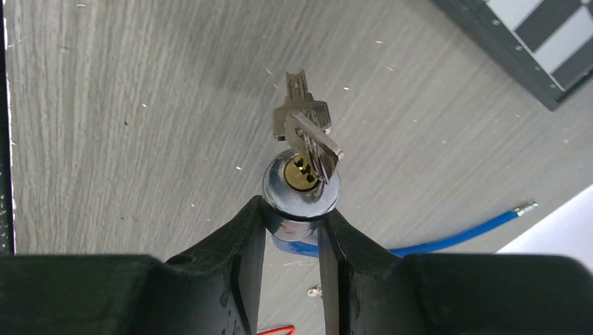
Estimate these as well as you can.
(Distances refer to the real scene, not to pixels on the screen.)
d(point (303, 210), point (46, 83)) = 14.1 centimeters
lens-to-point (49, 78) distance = 14.5 centimeters
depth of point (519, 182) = 39.3 centimeters
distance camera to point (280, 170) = 11.1 centimeters
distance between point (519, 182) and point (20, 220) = 51.2 centimeters
